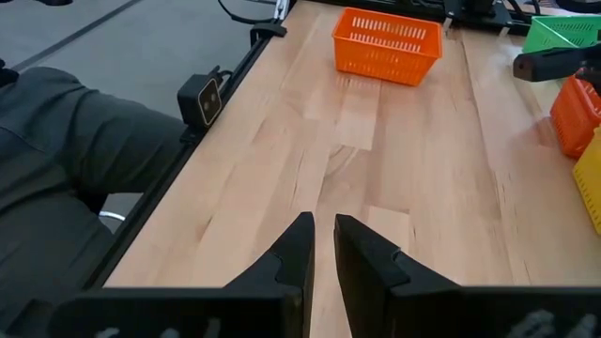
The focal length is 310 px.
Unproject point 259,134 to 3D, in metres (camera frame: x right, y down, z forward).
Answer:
(-0.047, -0.045, 0.369)

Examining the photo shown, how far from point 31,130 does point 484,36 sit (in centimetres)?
79.9

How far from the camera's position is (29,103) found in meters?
0.489

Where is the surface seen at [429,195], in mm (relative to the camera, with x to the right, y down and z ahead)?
(139, 25, 324)

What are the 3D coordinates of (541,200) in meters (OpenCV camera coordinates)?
(0.263, 0.031, 0.329)

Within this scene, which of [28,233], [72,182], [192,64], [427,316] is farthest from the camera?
[192,64]

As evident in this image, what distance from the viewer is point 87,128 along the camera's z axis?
20.50 inches

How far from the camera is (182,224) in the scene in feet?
0.929

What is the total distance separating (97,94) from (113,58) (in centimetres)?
173.0

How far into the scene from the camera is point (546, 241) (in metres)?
0.296

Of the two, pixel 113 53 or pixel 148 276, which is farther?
pixel 113 53

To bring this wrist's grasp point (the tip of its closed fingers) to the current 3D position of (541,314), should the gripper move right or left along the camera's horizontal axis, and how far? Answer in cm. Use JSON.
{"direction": "right", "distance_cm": 1.9}

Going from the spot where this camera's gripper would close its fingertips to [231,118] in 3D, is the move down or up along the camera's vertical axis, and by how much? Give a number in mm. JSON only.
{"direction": "up", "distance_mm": 85}

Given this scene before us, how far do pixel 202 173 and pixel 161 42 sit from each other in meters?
2.197

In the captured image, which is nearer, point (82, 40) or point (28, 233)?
point (28, 233)

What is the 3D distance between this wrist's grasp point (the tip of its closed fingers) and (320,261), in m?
0.170

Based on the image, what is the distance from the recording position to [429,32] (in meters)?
0.485

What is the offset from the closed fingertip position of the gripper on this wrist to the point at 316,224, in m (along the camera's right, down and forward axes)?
(0.007, 0.032, 0.183)

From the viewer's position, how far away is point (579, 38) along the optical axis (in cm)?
52.9

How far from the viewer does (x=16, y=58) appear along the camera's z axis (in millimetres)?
1934

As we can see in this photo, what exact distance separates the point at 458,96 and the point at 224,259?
0.396 metres

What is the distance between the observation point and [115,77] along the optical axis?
184.7 cm

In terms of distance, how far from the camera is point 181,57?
6.617ft

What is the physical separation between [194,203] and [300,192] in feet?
0.344

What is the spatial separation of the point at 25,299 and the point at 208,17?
2489 mm

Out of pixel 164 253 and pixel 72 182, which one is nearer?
pixel 164 253

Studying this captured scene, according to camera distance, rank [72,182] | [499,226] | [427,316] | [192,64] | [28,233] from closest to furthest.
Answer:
[427,316]
[499,226]
[28,233]
[72,182]
[192,64]
